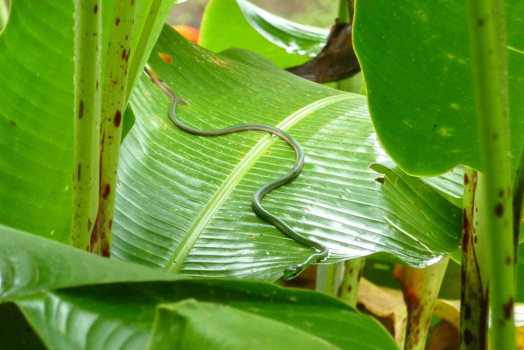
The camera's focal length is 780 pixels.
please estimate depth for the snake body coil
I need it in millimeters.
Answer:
That's 1077 mm.
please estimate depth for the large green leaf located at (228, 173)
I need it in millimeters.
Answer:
That's 1121 mm.
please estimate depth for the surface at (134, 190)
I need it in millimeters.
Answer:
That's 1067 mm.
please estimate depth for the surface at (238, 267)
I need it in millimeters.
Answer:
That's 971 mm.
